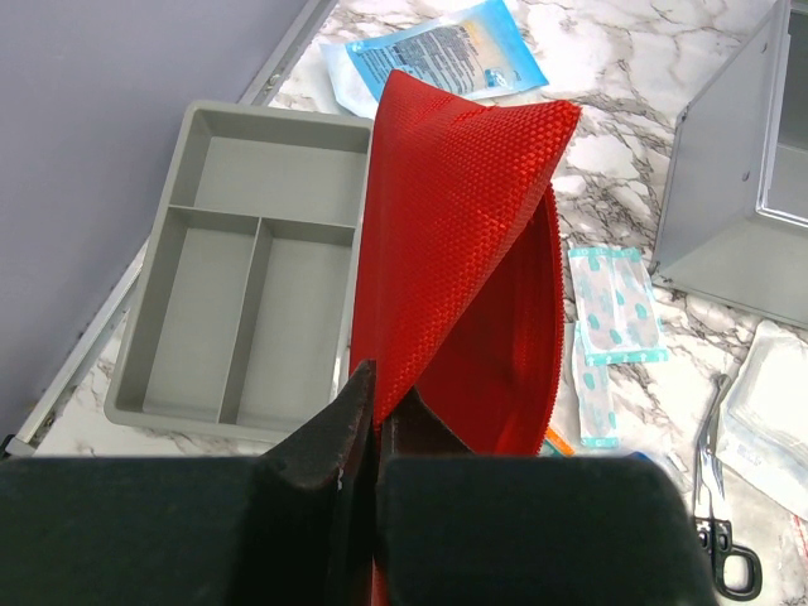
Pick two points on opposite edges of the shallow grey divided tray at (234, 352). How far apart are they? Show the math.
True span ≈ 23.6 cm
Edges: (219, 434), (260, 109)
Span in the image = sqrt((260 - 219)^2 + (434 - 109)^2) = 328 px
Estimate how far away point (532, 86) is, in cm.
41.4
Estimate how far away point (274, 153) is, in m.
0.391
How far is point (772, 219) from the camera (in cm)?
25.9
